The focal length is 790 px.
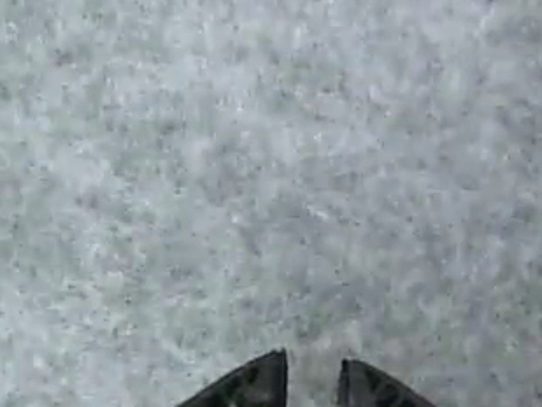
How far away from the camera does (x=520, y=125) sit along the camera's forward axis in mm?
163

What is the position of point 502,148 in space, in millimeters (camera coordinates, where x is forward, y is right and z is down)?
(163, 48, -12)

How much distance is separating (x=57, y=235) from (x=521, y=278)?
0.318 feet

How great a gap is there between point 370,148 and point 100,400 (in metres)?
0.076

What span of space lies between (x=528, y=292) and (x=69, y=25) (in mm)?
112

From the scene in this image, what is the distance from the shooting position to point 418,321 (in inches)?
6.30

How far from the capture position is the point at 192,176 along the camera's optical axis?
17.0cm

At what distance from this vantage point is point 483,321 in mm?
158

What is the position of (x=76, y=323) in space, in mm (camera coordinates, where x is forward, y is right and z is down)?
(168, -40, 25)

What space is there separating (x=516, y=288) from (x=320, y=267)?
0.041m

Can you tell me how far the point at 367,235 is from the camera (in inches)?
6.44

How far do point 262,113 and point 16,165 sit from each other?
52 mm

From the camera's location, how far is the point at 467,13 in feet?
0.549

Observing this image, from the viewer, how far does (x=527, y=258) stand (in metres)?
0.159

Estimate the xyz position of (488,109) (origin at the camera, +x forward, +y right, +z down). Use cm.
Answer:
(16.4, 4.6, -2.0)

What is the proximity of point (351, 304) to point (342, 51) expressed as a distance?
0.054 m

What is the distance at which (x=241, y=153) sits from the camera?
169mm

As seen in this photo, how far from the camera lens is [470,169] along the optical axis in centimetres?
16.3
